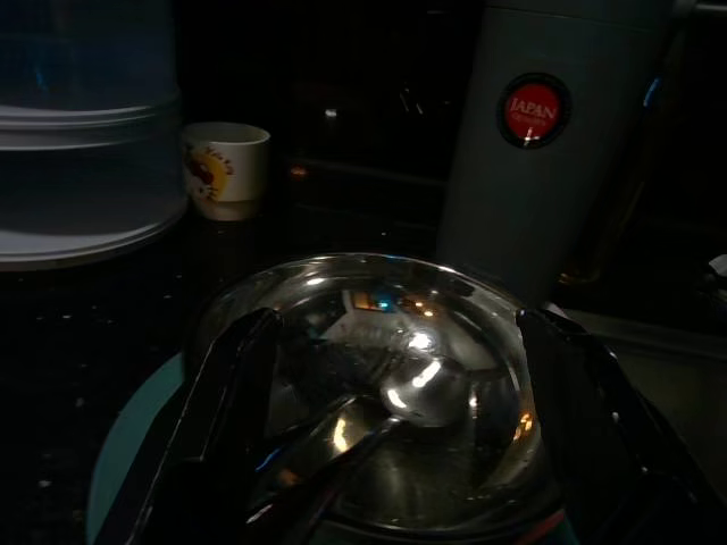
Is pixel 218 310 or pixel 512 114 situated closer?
pixel 218 310

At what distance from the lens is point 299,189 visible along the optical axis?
50.5 centimetres

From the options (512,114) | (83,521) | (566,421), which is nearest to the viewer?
(566,421)

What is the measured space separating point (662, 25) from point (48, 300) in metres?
0.43

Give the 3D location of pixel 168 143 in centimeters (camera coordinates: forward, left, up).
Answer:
(37.8, 16.0, 10.0)

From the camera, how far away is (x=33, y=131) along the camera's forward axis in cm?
29.3

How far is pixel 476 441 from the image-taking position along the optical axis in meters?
0.18

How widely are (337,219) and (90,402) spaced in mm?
297

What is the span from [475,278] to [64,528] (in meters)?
0.21

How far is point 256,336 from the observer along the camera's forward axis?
9.0 centimetres

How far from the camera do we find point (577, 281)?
0.43m

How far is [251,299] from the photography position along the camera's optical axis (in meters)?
0.21

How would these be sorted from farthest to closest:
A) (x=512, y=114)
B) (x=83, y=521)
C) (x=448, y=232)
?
(x=448, y=232), (x=512, y=114), (x=83, y=521)

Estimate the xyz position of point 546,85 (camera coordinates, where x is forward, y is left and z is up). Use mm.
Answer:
(294, -115, 114)

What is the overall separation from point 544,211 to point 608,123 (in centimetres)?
6.8

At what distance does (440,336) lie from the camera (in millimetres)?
218

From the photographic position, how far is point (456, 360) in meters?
0.21

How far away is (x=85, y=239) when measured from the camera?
34.5cm

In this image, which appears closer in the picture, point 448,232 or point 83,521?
point 83,521

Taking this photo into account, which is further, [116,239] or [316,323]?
[116,239]

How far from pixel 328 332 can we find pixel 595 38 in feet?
0.77

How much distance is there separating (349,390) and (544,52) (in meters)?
0.24

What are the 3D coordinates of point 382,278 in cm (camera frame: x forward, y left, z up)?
(23.8, -0.9, -0.6)
